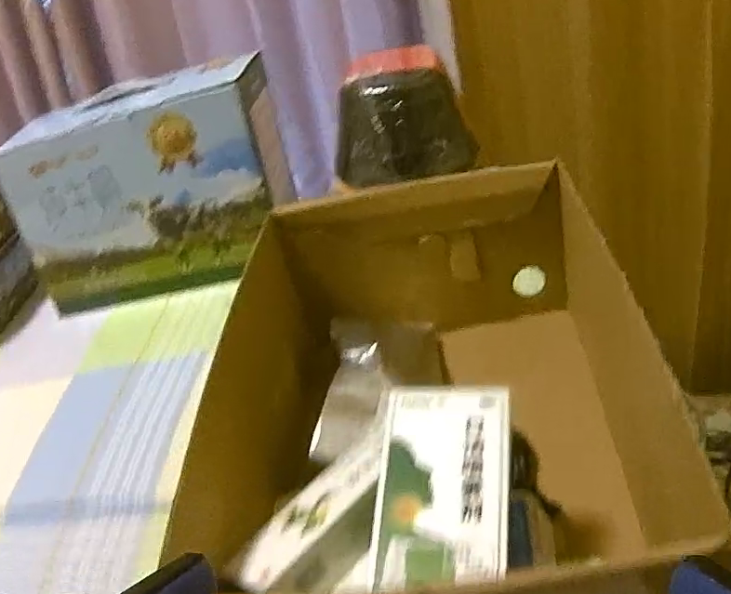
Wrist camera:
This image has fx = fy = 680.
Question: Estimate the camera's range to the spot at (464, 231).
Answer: Close to 49.7 cm.

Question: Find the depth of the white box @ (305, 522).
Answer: The depth is 30.4 cm.

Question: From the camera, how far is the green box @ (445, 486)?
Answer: About 28.0 cm.

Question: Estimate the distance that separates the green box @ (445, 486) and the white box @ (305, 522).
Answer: approx 7.0 cm

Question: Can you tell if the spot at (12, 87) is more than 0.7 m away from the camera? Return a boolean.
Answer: True

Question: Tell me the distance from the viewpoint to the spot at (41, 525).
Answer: Depth: 46.2 cm.

